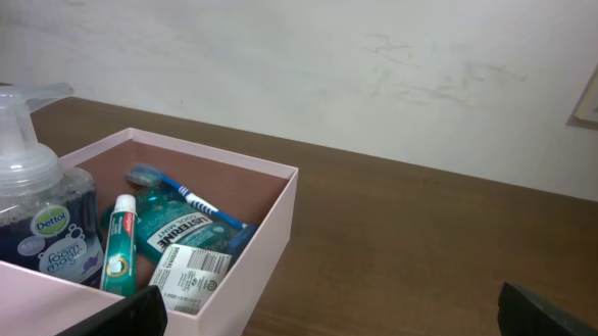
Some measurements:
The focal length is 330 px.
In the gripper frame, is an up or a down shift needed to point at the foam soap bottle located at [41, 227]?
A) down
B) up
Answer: A
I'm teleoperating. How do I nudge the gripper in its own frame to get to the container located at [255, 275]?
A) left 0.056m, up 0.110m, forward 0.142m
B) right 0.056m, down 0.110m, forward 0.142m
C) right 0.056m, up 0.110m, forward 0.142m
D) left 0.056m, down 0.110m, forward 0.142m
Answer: D
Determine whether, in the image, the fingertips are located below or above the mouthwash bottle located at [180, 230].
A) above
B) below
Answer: B
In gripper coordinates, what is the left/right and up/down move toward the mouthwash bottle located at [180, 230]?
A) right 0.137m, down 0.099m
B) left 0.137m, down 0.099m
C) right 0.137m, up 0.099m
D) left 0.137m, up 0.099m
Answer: B
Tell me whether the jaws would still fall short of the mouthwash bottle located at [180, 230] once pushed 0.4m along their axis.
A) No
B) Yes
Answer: A
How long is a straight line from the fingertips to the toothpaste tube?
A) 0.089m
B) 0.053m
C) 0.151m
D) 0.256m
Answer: D
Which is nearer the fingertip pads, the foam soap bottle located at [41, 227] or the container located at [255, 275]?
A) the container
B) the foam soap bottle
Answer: A
